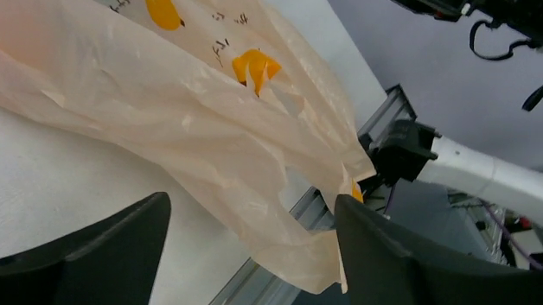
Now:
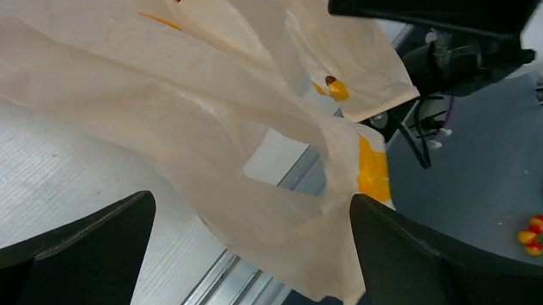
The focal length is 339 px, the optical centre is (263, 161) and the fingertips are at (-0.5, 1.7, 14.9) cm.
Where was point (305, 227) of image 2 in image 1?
[311, 239]
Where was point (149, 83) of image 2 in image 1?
[242, 133]
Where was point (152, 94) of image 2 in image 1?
[236, 142]
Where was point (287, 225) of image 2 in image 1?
[300, 235]
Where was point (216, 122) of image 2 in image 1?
[274, 161]
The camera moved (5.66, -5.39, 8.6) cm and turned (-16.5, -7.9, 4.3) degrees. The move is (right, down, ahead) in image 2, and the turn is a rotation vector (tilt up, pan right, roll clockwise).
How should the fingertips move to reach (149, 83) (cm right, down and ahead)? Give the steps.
Same point in image 1: (242, 133)
Lens distortion: small
With the camera's turn undone = (242, 133) rotated by (16.5, 7.9, -4.3) degrees = (283, 29)
Shift in x = 283 - 149 = 134 px
Pixels from centre = 283 - 263 = 20 px
Depth = (focal length × move right - pixels from centre × move ahead) / shift = (339 × 5.66 - 20 × 8.6) / 134 = (1918.74 - 172) / 134 = 1746.74 / 134 = 13.0 cm
Right of the camera = (x - centre x) × depth / focal length = (149 - 263) × 13.0 / 339 = -4.4 cm
Down from the camera = (y - centre y) × depth / focal length = (83 - 161) × 13.0 / 339 = -3.0 cm
From the fingertips = (right, down, depth) - fingertips = (-4.4, -3.0, 13.0) - (-0.5, 1.7, 14.9) = (-3.9, -4.7, -1.9) cm
Between the fingers? no
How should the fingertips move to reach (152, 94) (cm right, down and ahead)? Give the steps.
Same point in image 1: (236, 142)
Lens distortion: small
With the camera's turn undone = (236, 142) rotated by (16.5, 7.9, -4.3) degrees = (278, 40)
Shift in x = 278 - 152 = 126 px
Pixels from centre = 278 - 263 = 15 px
Depth = (focal length × move right - pixels from centre × move ahead) / shift = (339 × 5.66 - 15 × 8.6) / 126 = (1918.74 - 129) / 126 = 1789.74 / 126 = 14.2 cm
Right of the camera = (x - centre x) × depth / focal length = (152 - 263) × 14.2 / 339 = -4.6 cm
Down from the camera = (y - centre y) × depth / focal length = (94 - 161) × 14.2 / 339 = -2.8 cm
From the fingertips = (right, down, depth) - fingertips = (-4.6, -2.8, 14.2) - (-0.5, 1.7, 14.9) = (-4.1, -4.5, -0.7) cm
Between the fingers? no
